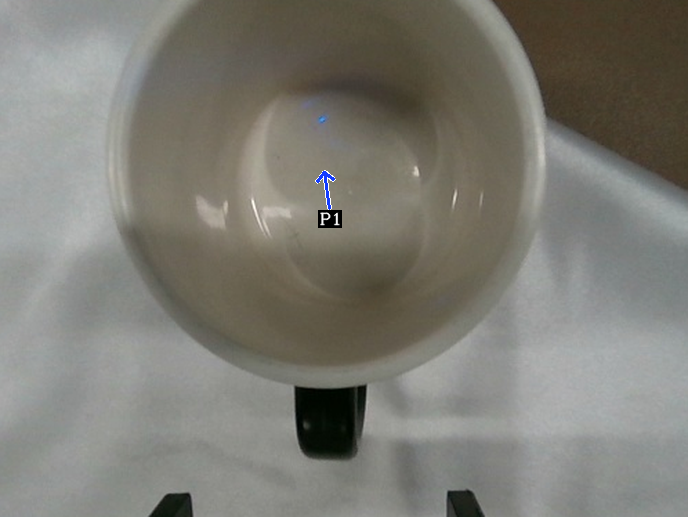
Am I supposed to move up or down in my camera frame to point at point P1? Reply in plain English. Direction: up.
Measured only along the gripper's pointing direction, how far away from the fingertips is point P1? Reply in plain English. Approx. 0.042 meters.
